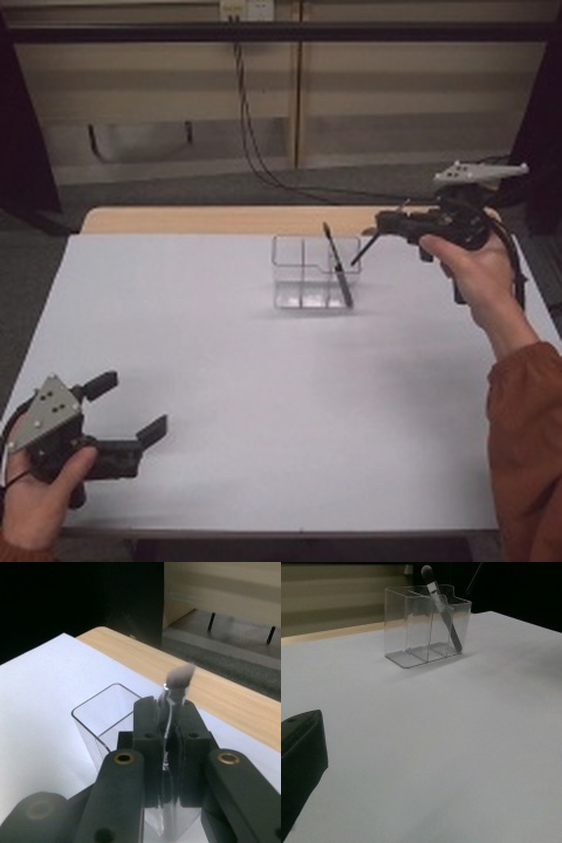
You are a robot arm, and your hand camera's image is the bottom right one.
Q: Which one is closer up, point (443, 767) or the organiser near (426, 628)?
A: point (443, 767)
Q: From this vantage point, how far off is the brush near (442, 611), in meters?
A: roughly 0.356 meters
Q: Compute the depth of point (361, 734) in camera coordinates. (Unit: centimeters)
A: roughly 24.3 centimeters
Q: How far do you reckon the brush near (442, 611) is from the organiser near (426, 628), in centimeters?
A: roughly 3.2 centimeters
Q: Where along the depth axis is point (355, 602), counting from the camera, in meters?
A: roughly 1.570 meters
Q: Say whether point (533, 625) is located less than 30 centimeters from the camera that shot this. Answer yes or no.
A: no
